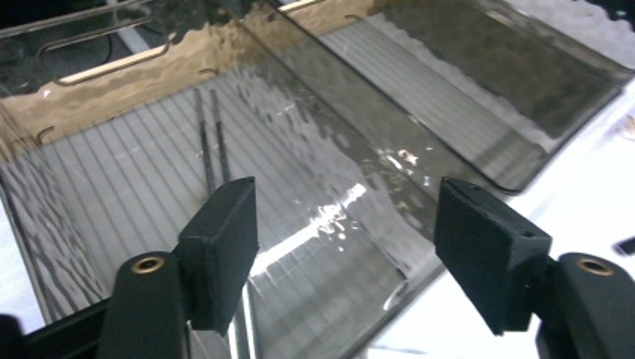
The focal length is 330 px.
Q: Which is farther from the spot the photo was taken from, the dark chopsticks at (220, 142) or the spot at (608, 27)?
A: The spot at (608, 27), it's more distant.
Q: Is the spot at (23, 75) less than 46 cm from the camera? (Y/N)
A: Y.
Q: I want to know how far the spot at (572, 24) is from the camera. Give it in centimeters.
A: Somewhere near 36 cm.
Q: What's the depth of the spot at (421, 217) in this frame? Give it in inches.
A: About 7 in.
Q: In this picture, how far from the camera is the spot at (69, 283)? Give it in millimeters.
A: I'd say 145 mm.
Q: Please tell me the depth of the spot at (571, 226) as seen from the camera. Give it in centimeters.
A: I'd estimate 25 cm.
